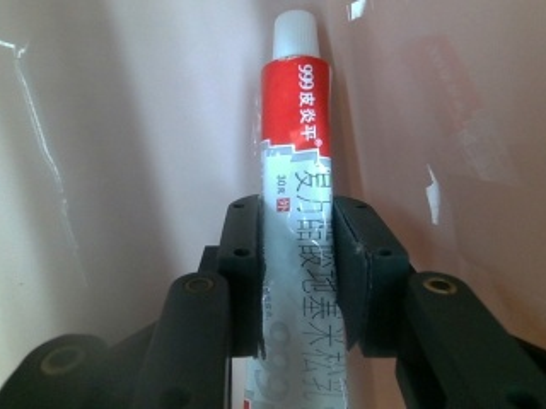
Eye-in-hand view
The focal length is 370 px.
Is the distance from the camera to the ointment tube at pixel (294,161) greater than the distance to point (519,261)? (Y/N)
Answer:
N.
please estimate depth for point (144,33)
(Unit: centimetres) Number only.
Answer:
12.0
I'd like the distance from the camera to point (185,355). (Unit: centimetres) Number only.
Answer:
5.3
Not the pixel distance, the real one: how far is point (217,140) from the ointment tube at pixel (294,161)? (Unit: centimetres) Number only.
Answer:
4.7
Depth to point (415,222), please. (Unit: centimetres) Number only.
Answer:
15.5
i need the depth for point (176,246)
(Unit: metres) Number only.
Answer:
0.137
